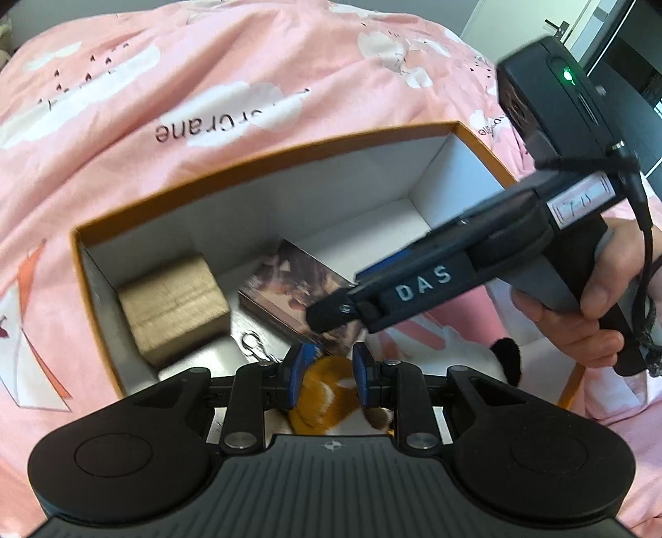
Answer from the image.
Operator: How far away from the viewer does the spot at (x=371, y=56) sit?
Robot: 40 cm
Operator: Which is farther out, the spot at (x=169, y=420) or the spot at (x=369, y=260)?
Robot: the spot at (x=369, y=260)
Operator: depth of the spot at (x=271, y=103)
Robot: 30 cm
Operator: The spot at (x=348, y=87) and the spot at (x=455, y=390): which of them is farther from the lens?
Robot: the spot at (x=348, y=87)
Operator: Range to the spot at (x=107, y=315)?
Robot: 12 cm
